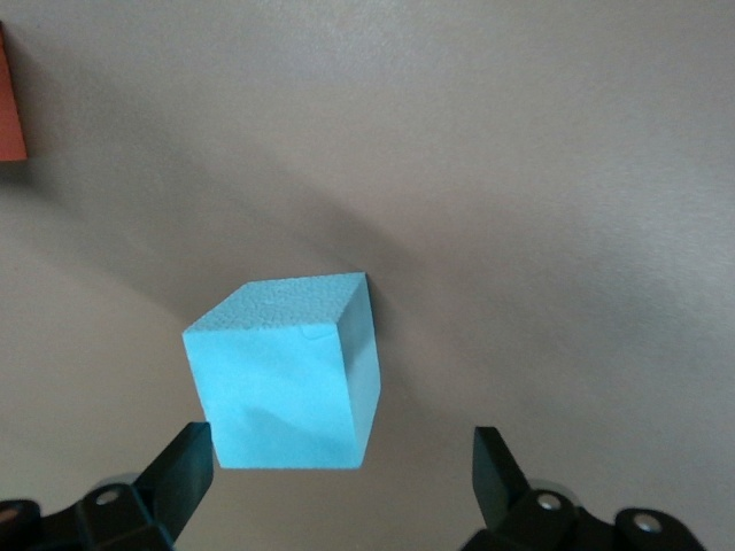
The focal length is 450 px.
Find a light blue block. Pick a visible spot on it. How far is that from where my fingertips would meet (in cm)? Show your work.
Where the fingertips would meet: at (343, 448), depth ≈ 16.4 cm
Light blue block: at (284, 355), depth ≈ 15.8 cm
Ahead = object depth − fingertip depth = 15.8 − 16.4 = -0.6 cm
Right of the fingertips ≈ -2.0 cm
Down from the fingertips ≈ -3.6 cm
Total distance = √(ahead² + right² + down²) = √((-0.6)² + (-2.0)² + (-3.6)²) = 4.2 cm
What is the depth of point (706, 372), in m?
0.201
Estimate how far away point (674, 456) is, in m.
0.217
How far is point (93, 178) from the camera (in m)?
0.207
